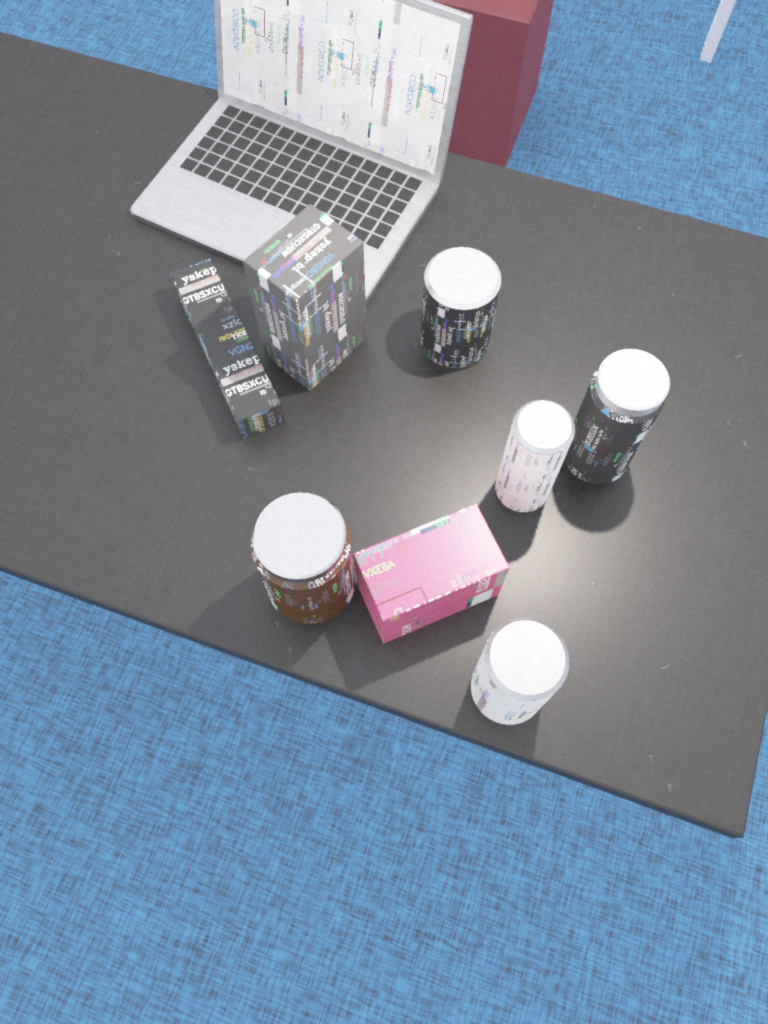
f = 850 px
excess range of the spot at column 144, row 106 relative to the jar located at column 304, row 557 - 37.0 cm.
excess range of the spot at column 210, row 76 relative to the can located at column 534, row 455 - 152.6 cm.
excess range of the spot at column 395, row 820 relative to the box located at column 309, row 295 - 76.2 cm.
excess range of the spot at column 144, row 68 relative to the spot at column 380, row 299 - 132.3 cm.
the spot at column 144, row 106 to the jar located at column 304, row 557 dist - 69.4 cm.
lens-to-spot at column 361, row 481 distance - 85.0 cm.
